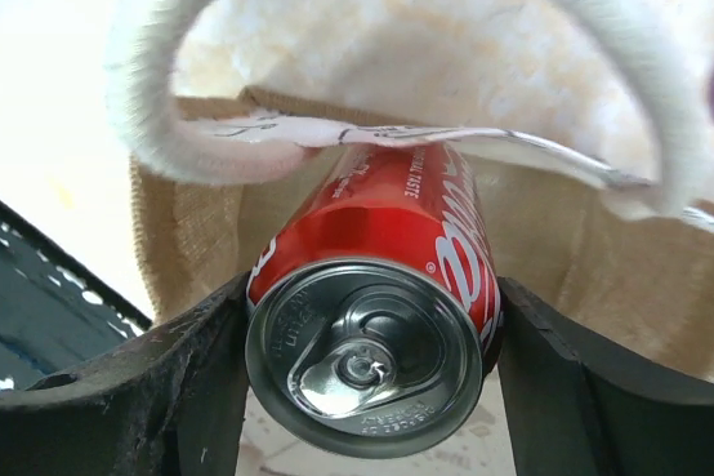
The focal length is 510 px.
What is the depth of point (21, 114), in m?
0.288
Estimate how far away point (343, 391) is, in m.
0.114
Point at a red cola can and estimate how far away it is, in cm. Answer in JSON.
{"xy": [373, 341], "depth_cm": 11.0}
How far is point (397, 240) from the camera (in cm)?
11.0
